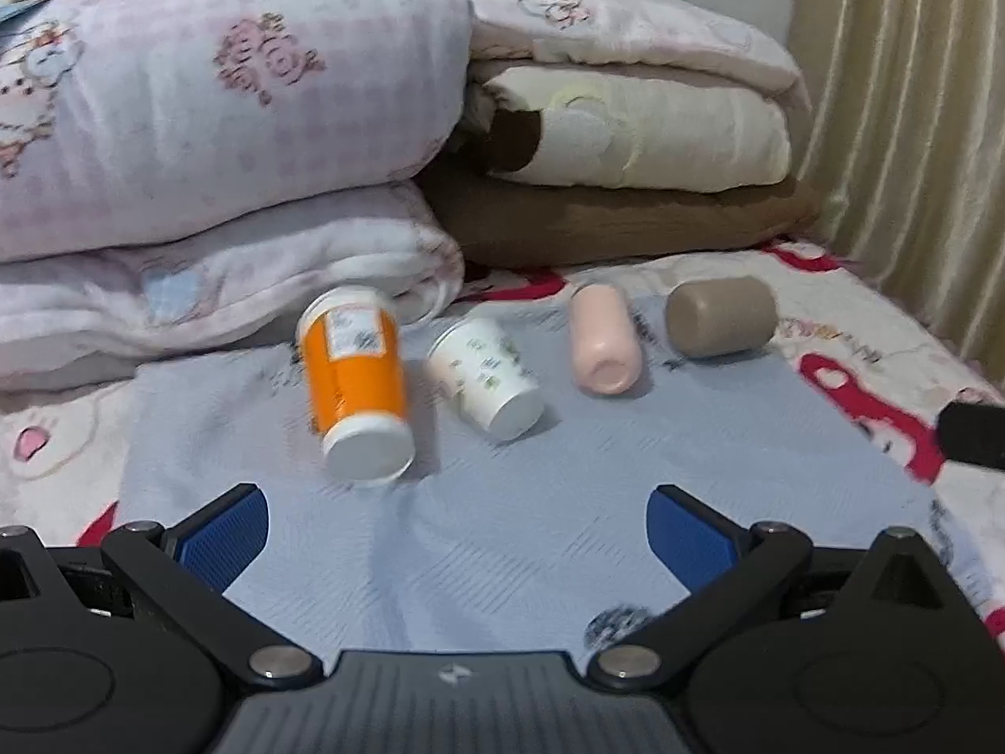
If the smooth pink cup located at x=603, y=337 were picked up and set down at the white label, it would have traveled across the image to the left.
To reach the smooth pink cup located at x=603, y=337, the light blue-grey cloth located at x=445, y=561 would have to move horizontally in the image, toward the right.
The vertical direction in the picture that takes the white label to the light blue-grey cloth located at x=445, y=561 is down.
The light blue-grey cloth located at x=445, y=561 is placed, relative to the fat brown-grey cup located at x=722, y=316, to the left in this shot.
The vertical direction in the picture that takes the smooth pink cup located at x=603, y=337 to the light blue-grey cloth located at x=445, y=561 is down.
